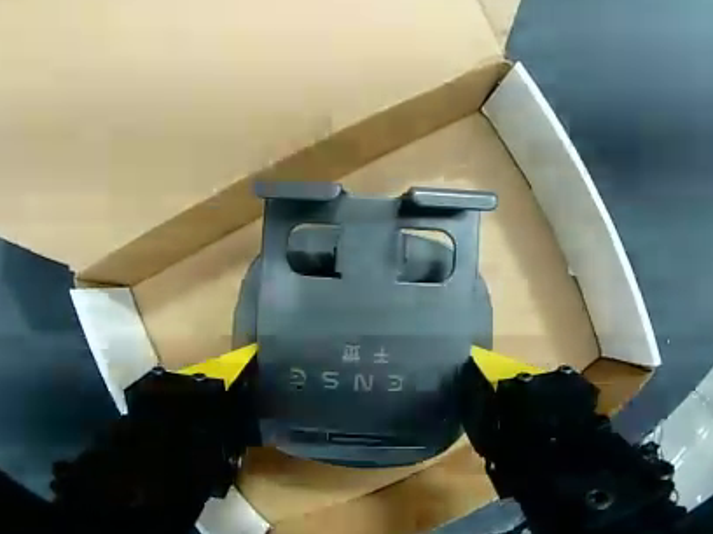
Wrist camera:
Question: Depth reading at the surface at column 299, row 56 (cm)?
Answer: 9.8 cm.

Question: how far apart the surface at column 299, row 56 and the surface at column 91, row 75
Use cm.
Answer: 7.1 cm.

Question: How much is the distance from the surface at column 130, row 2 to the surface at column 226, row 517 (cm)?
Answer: 20.9 cm.

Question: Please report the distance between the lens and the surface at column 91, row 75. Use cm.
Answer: 8.6 cm.

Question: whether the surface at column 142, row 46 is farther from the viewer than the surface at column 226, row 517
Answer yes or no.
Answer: No.

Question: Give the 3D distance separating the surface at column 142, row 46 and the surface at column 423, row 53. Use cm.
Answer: 9.3 cm.

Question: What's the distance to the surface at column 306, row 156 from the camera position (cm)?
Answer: 11.6 cm.

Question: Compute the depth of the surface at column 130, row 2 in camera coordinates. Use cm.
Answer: 7.9 cm.

